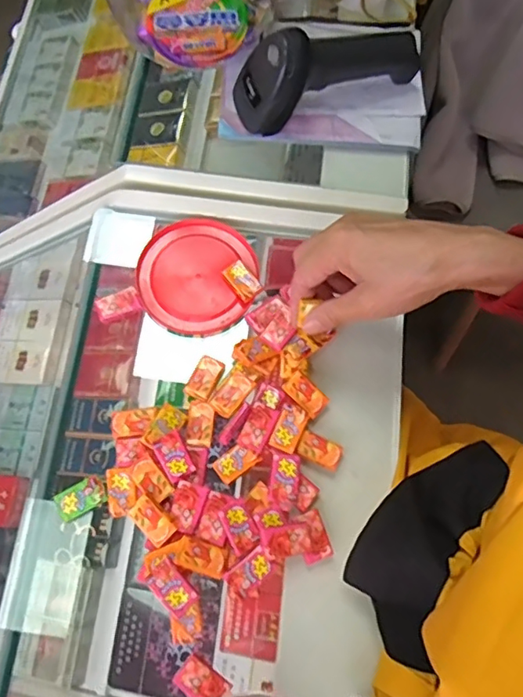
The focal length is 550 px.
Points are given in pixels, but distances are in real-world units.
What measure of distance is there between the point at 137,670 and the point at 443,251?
18.84 inches

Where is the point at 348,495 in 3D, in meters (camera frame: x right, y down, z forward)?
(0.067, 0.113, 0.420)

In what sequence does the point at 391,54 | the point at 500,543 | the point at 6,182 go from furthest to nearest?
the point at 6,182 → the point at 391,54 → the point at 500,543

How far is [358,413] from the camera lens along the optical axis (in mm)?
440

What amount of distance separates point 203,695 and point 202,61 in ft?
1.657

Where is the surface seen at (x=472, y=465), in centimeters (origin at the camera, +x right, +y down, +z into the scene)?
(14.9, 8.2, 38.5)

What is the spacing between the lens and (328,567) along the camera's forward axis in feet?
1.324

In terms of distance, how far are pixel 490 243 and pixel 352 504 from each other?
0.214 metres

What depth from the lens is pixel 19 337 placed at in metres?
0.690

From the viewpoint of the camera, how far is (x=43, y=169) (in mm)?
791

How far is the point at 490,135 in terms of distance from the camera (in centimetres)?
98.6

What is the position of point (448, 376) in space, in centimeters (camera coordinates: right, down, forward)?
(45.7, 6.8, 133.9)

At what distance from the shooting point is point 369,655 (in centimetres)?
38.1

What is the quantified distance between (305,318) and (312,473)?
12.4 centimetres

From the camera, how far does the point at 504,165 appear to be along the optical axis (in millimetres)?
1011

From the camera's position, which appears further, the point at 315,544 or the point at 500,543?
the point at 315,544

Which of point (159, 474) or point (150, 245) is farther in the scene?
point (150, 245)

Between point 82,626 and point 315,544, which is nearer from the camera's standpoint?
point 315,544

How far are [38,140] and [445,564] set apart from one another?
2.579 feet

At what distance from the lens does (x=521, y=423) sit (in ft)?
4.311

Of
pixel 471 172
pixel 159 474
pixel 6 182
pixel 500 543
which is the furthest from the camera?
pixel 471 172

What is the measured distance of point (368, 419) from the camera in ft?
1.437

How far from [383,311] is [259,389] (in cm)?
12.4
